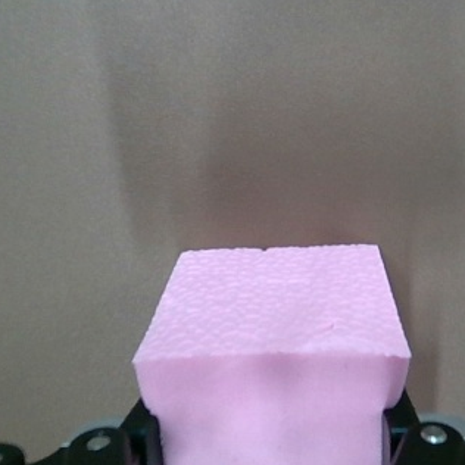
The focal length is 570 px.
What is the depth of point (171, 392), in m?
0.121
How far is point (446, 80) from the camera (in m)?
0.166
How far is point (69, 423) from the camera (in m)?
0.188
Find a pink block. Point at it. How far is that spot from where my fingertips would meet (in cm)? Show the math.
Where the fingertips would meet: at (279, 383), depth ≈ 16.4 cm
Pink block: at (272, 356), depth ≈ 11.8 cm
Ahead = object depth − fingertip depth = 11.8 − 16.4 = -4.6 cm
Right of the fingertips ≈ 0.2 cm
Down from the fingertips ≈ -2.2 cm
Distance = √(ahead² + right² + down²) = √((-4.6)² + 0.2² + (-2.2)²) = 5.1 cm
